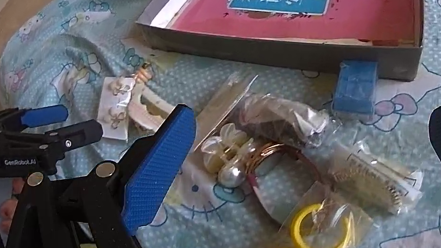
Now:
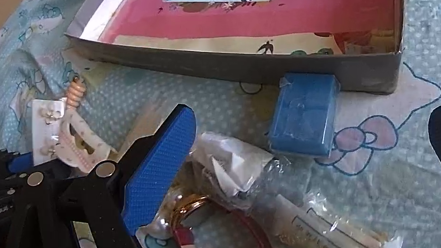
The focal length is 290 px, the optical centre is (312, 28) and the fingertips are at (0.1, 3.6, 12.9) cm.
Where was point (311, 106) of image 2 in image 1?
[363, 80]
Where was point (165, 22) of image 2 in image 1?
[232, 24]
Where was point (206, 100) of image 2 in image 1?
[275, 81]
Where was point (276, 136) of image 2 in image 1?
[340, 97]
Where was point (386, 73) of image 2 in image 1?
[411, 64]
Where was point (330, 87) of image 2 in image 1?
[375, 70]
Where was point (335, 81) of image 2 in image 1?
[377, 66]
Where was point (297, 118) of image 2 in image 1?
[354, 87]
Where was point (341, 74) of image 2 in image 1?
[380, 63]
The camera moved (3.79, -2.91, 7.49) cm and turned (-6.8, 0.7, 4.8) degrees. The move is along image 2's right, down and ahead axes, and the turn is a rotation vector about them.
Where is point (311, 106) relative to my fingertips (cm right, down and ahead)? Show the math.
Same point in image 1: (363, 80)
Lens distortion: small
Corrected for the turn = (363, 80) rotated by (6.8, -0.7, -4.8) degrees = (361, 41)
Disparity in y = 41 - 106 = -65 px
Pixels from centre = 41 - 28 = 13 px
Depth = (focal length * move down - pixels from centre * move ahead) / disparity = (290 * (-2.91) - 13 * 7.49) / (-65) = (-843.9 - 97.37) / (-65) = -941.27 / (-65) = 14.5 cm
Right of the camera = (x - centre x) * depth / focal length = (311 - 312) * 14.5 / 290 = -0.1 cm
Down from the camera = (y - centre y) * depth / focal length = (106 - 28) * 14.5 / 290 = 3.9 cm
From the fingertips = (right, down, depth) - fingertips = (-0.1, 3.9, 14.5) - (0.1, 3.6, 12.9) = (-0.2, 0.3, 1.6) cm
Would closing now pinch that exact spot? maybe
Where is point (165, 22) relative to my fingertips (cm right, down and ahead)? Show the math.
Same point in image 1: (232, 24)
Lens distortion: too large to triangulate
Depth by eye ~ 24.0 cm
Right of the camera ~ -13.3 cm
Down from the camera ~ -0.5 cm
From the fingertips = (right, down, depth) - fingertips = (-13.3, -0.5, 24.0) - (0.1, 3.6, 12.9) = (-13.4, -4.1, 11.1) cm
Would closing now pinch that exact spot? no
